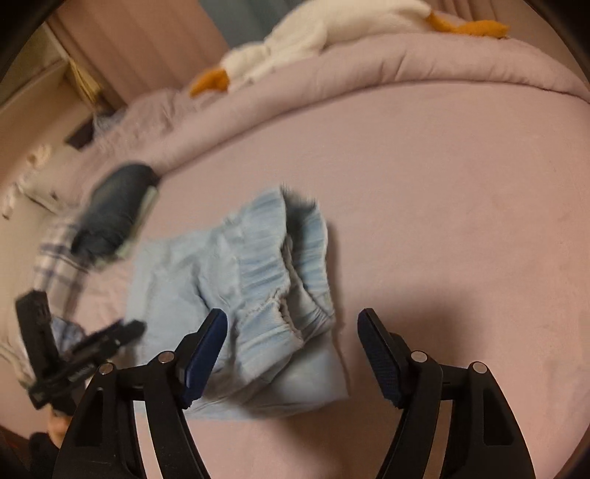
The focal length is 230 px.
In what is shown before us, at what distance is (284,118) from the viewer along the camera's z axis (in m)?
0.33

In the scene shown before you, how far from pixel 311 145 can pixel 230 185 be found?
0.11 metres

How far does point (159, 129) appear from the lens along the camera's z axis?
0.52 metres

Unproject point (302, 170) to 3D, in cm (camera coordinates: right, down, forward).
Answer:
(0.8, -7.7, 21.1)

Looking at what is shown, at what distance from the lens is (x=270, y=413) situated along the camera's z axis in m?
0.11

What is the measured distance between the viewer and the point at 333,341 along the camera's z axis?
0.386ft

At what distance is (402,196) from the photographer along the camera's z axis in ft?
0.46

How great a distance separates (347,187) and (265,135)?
210mm

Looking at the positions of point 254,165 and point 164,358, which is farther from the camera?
point 254,165

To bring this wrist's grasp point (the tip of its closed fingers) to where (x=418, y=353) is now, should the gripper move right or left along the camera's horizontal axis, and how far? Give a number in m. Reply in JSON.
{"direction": "right", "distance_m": 0.044}

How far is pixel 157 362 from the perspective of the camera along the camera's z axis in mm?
64

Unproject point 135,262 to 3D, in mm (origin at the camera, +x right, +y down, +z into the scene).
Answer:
(-221, 16, 264)

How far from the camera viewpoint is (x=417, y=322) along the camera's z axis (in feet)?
0.32

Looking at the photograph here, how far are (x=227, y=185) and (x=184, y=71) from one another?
0.96 m

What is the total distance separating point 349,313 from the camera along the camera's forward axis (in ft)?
0.39

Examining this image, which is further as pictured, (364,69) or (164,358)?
(364,69)

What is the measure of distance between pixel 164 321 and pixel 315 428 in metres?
0.16

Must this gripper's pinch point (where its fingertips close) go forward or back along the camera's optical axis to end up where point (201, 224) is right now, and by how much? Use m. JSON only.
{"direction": "forward", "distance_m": 0.109}

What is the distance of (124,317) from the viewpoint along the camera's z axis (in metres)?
0.21

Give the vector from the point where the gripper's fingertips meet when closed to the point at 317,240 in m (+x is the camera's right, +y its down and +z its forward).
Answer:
(0.014, -0.043, 0.013)

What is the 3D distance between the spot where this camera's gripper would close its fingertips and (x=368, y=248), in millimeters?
57

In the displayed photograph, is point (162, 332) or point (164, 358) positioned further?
point (162, 332)

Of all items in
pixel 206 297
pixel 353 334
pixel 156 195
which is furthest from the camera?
pixel 156 195

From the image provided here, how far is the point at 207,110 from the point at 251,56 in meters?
0.24

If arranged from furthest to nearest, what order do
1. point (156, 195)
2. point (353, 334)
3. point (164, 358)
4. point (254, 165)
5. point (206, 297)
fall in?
point (156, 195)
point (254, 165)
point (206, 297)
point (353, 334)
point (164, 358)

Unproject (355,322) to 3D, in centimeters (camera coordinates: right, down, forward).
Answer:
(3.3, 3.9, 11.7)

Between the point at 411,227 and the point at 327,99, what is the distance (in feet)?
0.97
